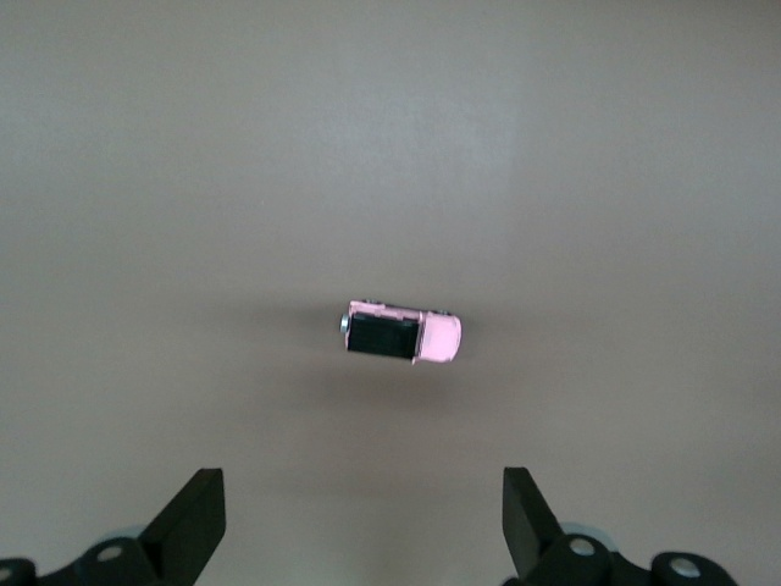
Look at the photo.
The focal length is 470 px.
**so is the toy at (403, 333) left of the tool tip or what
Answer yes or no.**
No.

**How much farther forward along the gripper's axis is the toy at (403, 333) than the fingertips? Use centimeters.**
33.1 cm.

